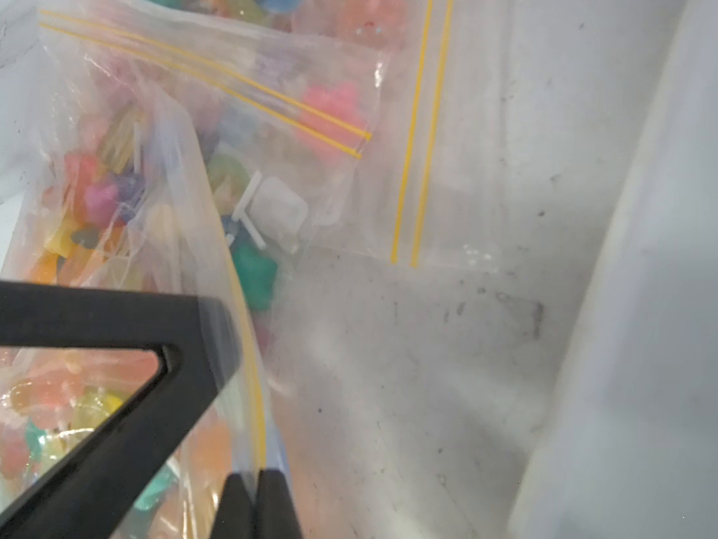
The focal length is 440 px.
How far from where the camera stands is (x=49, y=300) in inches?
2.69

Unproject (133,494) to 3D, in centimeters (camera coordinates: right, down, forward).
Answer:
(-4.3, 4.0, 7.8)

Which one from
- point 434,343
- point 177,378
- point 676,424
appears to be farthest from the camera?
point 434,343

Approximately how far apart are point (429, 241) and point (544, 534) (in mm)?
72

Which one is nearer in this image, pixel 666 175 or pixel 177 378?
pixel 177 378

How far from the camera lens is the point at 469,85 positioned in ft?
0.453

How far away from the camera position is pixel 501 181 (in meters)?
0.133

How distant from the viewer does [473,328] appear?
13.2 centimetres

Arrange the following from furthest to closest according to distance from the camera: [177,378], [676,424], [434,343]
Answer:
[434,343] > [676,424] > [177,378]

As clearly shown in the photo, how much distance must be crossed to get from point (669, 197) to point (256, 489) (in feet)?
0.355

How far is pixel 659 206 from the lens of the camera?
0.389 feet

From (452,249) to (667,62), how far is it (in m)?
0.061

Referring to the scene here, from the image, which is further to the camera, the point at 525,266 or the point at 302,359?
the point at 302,359

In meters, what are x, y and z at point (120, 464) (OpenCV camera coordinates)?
(-0.045, 0.035, 0.077)

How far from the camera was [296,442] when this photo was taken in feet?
0.482

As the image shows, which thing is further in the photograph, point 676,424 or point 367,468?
point 367,468

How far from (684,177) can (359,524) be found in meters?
0.116

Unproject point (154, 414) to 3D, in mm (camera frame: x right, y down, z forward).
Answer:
(-42, 28, 85)

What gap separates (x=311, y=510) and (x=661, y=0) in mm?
157

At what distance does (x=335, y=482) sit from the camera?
142 mm

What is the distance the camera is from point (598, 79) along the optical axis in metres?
0.126

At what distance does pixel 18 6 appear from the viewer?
259 mm

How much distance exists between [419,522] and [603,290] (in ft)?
0.240
